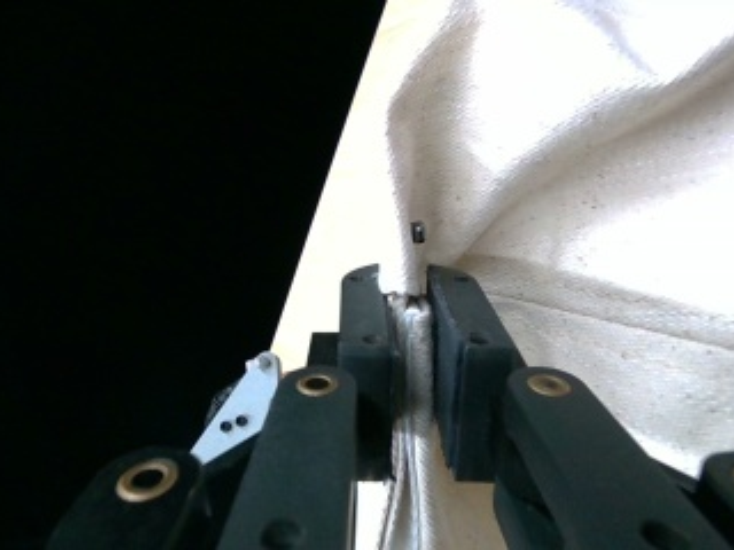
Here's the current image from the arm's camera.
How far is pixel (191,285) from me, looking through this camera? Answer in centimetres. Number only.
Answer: 100.0
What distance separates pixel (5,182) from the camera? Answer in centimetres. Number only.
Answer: 81.7
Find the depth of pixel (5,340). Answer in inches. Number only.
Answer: 34.5
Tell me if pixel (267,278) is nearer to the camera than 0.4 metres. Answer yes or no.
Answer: no
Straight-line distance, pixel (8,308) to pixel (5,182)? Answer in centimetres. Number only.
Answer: 22.1
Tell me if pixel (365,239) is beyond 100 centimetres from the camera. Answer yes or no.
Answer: no
